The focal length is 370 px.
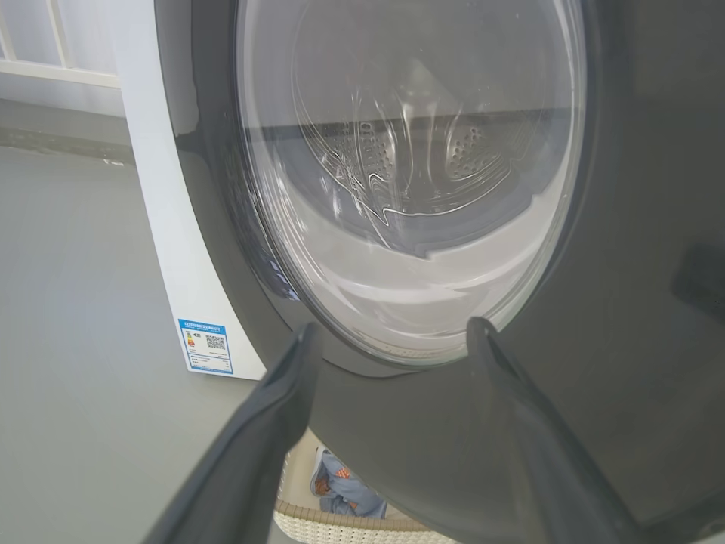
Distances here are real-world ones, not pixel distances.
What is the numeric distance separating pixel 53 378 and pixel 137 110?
45.4cm

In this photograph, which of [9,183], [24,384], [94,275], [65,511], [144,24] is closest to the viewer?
[144,24]

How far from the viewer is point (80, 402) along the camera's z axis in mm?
576

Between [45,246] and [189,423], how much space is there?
592 millimetres

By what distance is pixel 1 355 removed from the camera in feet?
2.05

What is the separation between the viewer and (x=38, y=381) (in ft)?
1.96

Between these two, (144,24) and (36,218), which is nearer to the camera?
(144,24)

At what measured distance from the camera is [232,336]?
556 mm

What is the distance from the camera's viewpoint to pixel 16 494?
1.534 feet

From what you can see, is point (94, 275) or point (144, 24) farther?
point (94, 275)

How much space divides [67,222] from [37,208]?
0.11 meters

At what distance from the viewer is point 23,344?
2.128 ft

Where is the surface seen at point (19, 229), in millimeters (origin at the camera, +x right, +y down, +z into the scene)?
(-776, -97, 903)

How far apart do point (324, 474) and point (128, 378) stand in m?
0.36

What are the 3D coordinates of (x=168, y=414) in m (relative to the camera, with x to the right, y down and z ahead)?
(-0.280, 0.207, 0.574)

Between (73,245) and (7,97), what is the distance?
2.663 feet

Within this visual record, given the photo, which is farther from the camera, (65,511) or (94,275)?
(94,275)

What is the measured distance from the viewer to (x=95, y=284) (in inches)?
30.92

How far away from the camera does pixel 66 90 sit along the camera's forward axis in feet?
4.01

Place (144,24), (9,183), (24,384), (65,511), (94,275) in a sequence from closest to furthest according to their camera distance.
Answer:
(144,24)
(65,511)
(24,384)
(94,275)
(9,183)

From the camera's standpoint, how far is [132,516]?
18.20 inches

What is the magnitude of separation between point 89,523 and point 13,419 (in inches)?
8.05

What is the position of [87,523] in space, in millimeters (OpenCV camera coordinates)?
(-313, 288, 451)
